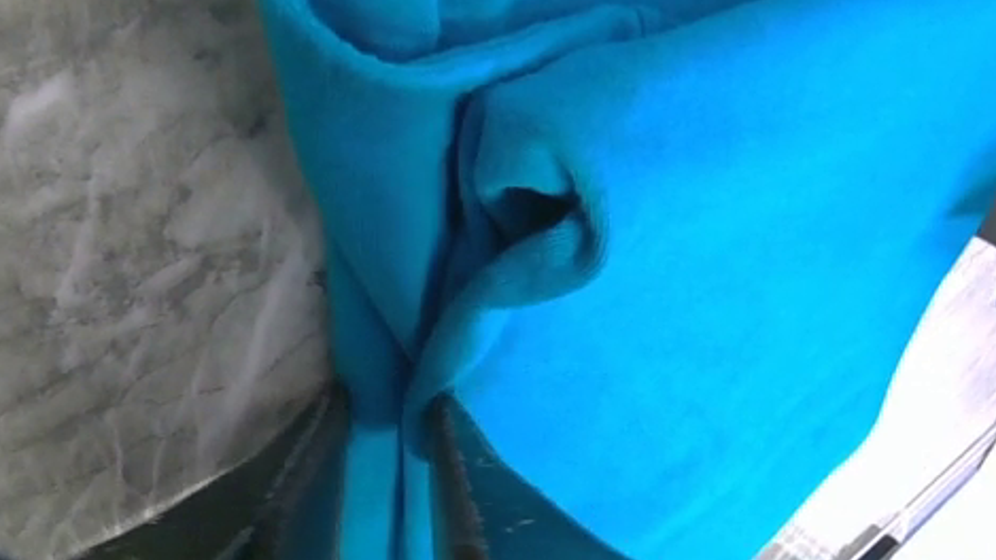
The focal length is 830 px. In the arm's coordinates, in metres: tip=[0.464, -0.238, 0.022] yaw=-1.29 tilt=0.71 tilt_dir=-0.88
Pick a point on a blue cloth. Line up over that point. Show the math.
Blue cloth: at (667, 83)
Spot straight below the gripper: (384, 409)
Gap right in the image ≈ 0.033 m
Gap up in the image ≈ 0.059 m
Image right, in the arm's axes = (cos(yaw), sin(yaw)) = (cos(-1.29), sin(-1.29)) = (0.277, -0.961)
Image up, in the arm's axes = (-sin(yaw), cos(yaw)) = (0.961, 0.277)
Move = gap right × image right + gap up × image up = 0.033 × (0.277, -0.961) + 0.059 × (0.961, 0.277) = (0.066, -0.015) m
New position = tip + move = (0.464, -0.238) + (0.066, -0.015) = (0.530, -0.253) m
Length of the move = √(0.066² + (-0.015)²) = 0.068 m
Already lined up (within 0.02 m)? 0.068 ≥ 0.02, so no
